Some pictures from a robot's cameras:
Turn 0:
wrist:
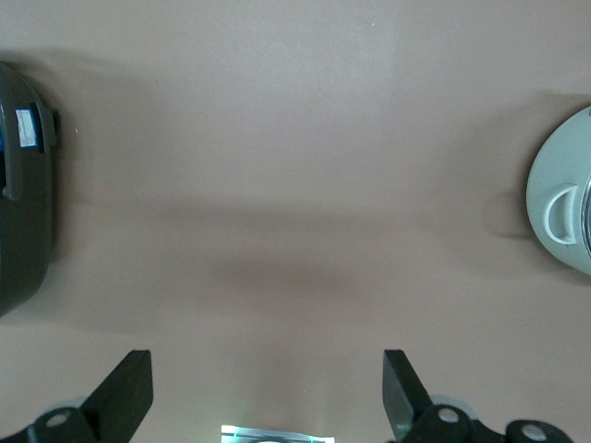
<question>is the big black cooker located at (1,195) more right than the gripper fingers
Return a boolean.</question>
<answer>False</answer>
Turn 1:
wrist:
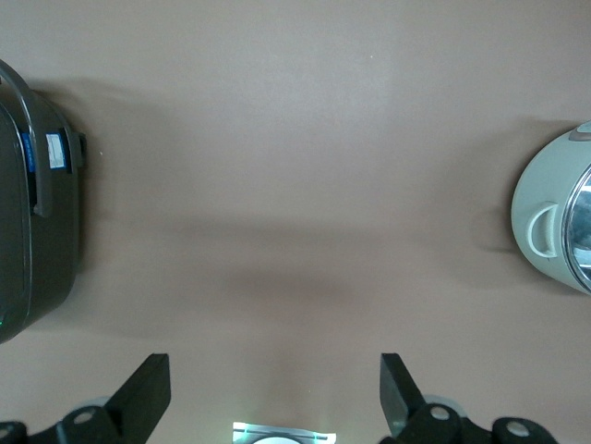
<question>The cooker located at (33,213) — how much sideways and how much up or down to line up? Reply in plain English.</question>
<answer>31.3 cm left and 5.4 cm up to line up with the cooker located at (33,213).</answer>
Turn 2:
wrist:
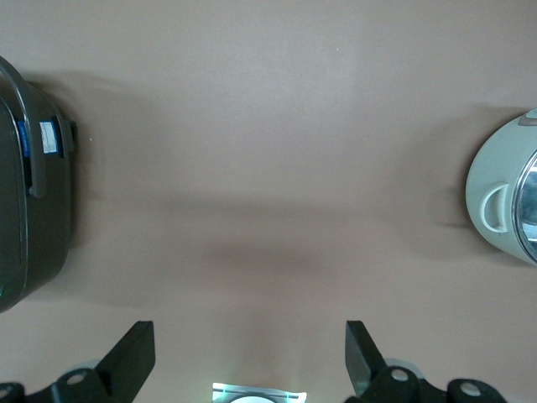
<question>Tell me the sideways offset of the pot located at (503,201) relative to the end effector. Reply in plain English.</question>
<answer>33.5 cm right to line up with the pot located at (503,201).</answer>
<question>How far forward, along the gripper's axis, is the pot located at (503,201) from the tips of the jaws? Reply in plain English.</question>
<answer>About 29.2 cm along the axis.</answer>
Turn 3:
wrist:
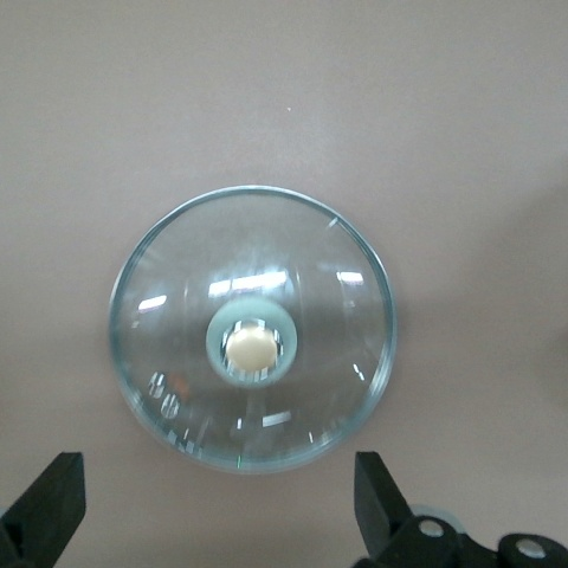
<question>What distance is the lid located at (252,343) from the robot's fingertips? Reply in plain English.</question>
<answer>Close to 17.2 cm.</answer>
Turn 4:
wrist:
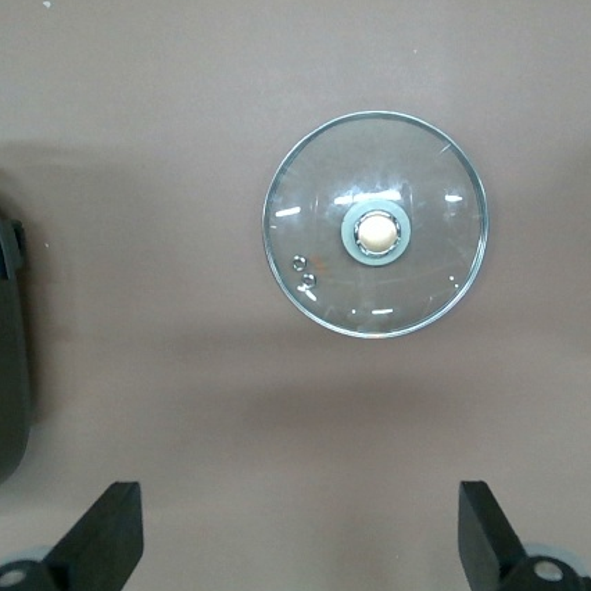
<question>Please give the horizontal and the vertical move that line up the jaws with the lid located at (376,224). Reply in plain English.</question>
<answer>Translate 5.0 cm right and 9.5 cm up.</answer>
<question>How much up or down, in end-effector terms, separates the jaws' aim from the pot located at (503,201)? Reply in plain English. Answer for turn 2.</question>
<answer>Target offset 4.1 cm up.</answer>
